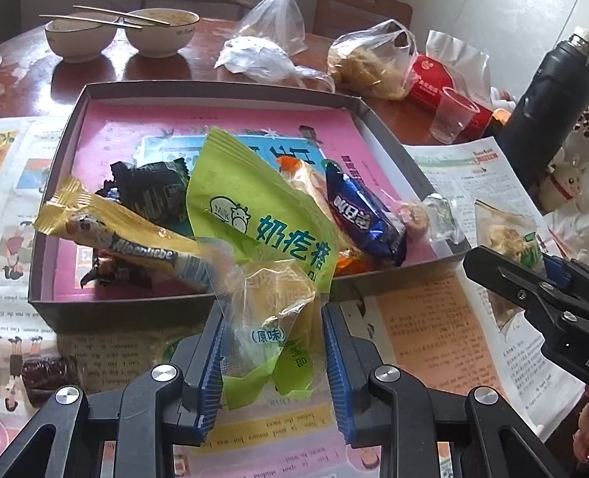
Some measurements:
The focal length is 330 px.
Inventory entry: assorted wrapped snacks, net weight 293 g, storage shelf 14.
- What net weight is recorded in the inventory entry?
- 293 g
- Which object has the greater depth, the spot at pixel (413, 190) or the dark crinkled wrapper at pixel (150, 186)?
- The spot at pixel (413, 190).
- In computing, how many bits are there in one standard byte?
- Eight bits
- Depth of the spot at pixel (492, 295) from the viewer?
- Approx. 0.153 meters.
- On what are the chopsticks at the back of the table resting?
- On the bowls
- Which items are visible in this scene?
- Wrapped snacks, a shallow box, bowls, chopsticks, plastic bags, a clear cup, printed paper and black robotic grippers are visible.
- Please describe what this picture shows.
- A black robotic gripper is positioned at a table near a shallow, dark-rimmed box of wrapped snacks, with a green and clear packet between its fingers.
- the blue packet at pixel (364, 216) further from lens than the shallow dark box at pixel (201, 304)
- Yes.
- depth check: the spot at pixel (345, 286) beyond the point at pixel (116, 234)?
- Yes.
